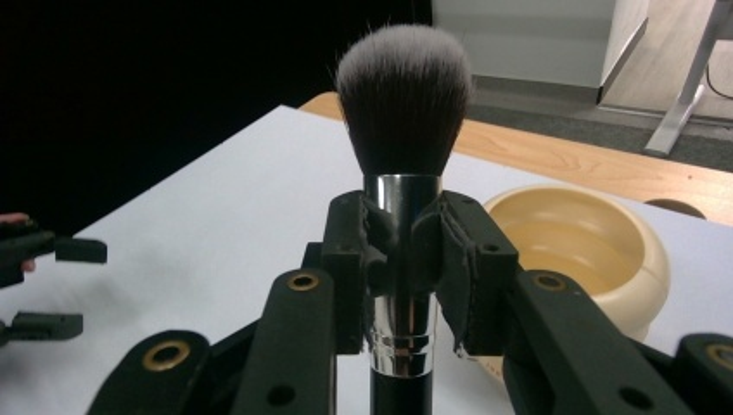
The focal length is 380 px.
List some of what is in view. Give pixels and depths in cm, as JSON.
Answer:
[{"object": "cream bowl", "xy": [597, 251], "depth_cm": 23.5}]

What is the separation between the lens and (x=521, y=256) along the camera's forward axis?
0.825 feet

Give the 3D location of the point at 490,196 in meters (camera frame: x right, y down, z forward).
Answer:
(0.123, -0.011, 0.373)

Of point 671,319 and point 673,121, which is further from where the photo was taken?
point 673,121

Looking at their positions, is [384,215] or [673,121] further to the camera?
[673,121]

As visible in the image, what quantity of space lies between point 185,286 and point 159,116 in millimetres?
809

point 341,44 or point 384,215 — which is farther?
point 341,44

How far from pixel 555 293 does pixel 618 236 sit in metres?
0.177

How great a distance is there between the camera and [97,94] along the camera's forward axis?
0.883 m

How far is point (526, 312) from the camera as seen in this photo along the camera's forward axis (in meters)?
0.067

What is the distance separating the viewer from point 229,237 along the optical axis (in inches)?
16.11

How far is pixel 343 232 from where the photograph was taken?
84mm

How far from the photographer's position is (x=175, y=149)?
1.069 meters

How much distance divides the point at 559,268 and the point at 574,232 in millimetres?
30

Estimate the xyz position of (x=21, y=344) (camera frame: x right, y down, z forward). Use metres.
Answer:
(-0.324, 0.130, 0.352)

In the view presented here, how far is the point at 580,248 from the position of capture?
243 millimetres

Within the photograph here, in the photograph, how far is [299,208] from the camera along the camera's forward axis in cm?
42.1

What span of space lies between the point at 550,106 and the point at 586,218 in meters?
1.597
